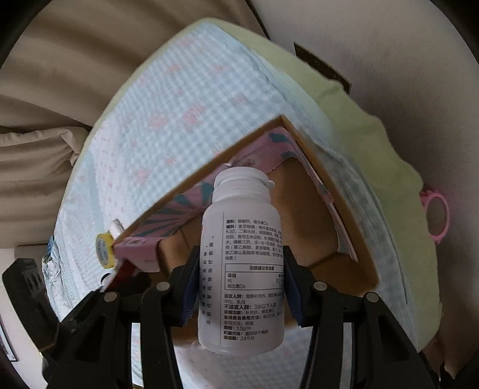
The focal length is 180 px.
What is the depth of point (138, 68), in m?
0.438
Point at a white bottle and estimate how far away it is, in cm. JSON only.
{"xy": [240, 315], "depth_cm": 7.6}
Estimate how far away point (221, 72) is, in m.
0.279
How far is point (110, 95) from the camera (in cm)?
50.8
